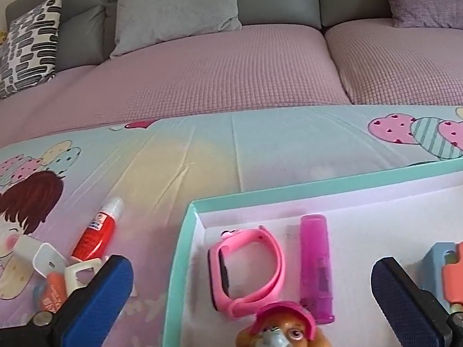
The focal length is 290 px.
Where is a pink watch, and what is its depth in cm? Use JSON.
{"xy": [245, 265], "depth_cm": 19.2}
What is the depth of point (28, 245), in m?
0.190
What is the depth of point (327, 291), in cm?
15.8
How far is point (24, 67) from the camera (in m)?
0.796
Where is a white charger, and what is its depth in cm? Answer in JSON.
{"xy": [41, 255], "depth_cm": 18.8}
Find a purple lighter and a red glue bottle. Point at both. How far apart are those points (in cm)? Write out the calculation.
Purple lighter: pixel (317, 265), depth ≈ 17.3 cm
Red glue bottle: pixel (95, 234), depth ≈ 21.9 cm
Gap across the image ≈ 17.6 cm
Depth gap = 21.9 - 17.3 = 4.6 cm
Straight-line distance = √(gap across the image² + depth gap²) = √(17.6² + 4.6²) = 18.2 cm
